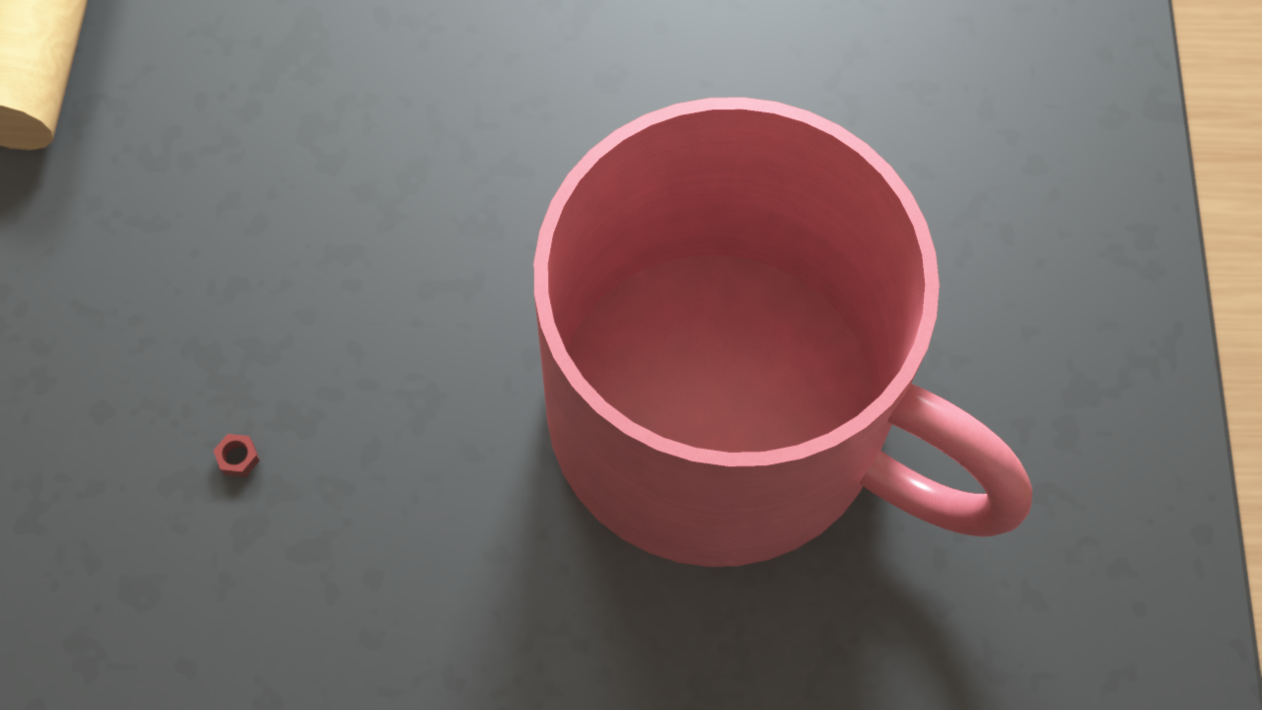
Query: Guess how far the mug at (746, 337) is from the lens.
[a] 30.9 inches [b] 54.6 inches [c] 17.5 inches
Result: c
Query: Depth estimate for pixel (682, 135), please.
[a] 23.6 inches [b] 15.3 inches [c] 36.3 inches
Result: b
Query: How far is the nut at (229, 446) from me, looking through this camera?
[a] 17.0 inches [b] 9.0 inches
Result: a
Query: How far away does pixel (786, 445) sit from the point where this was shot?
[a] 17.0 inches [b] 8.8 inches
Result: a
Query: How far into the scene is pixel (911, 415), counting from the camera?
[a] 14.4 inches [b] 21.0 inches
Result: a
